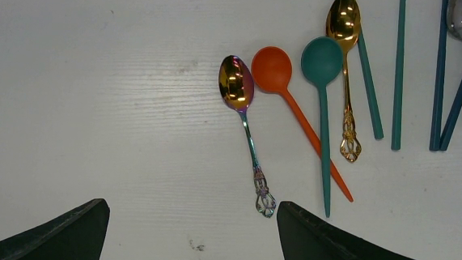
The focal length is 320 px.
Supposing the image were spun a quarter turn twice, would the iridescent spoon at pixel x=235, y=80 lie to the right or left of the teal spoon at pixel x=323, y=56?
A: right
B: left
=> A
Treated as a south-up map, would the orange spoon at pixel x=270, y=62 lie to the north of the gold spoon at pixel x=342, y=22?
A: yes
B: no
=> A
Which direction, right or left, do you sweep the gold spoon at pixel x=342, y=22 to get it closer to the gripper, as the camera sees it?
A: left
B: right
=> A
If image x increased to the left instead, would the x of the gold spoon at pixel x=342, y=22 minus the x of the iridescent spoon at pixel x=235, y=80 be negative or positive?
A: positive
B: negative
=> B
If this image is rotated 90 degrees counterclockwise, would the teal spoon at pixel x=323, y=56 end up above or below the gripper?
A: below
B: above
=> B
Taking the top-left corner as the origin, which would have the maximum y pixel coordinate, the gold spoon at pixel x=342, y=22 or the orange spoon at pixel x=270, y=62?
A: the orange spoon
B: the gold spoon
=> A
